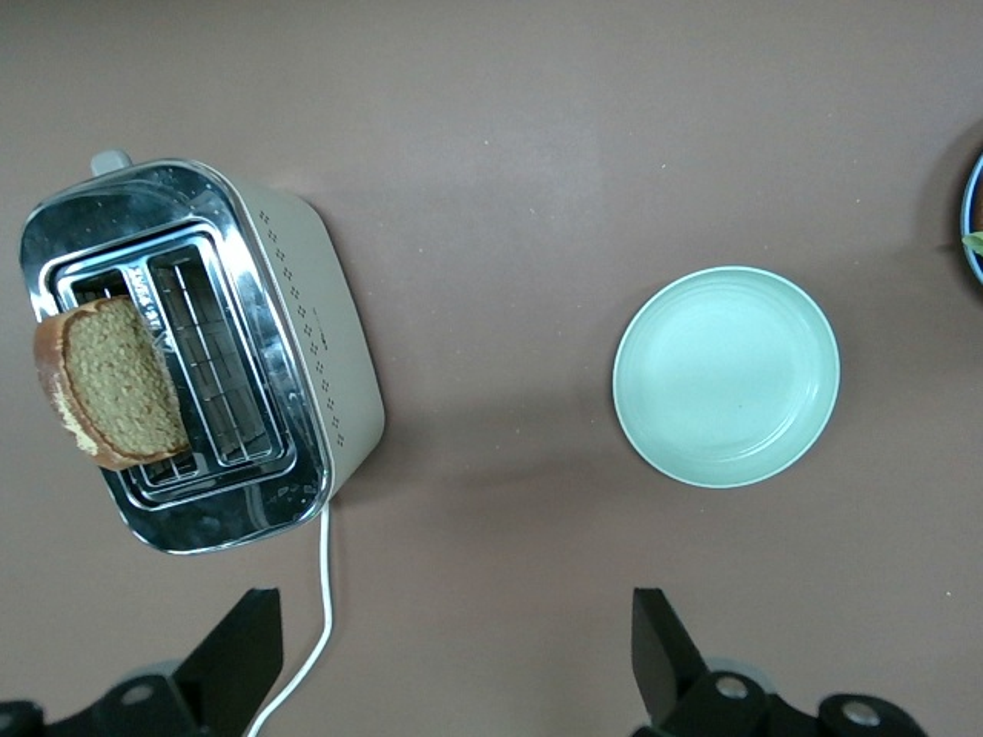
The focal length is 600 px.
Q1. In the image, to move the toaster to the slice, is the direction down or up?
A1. down

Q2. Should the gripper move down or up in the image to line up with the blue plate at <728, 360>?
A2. up

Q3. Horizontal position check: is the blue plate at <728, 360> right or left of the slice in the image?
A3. right

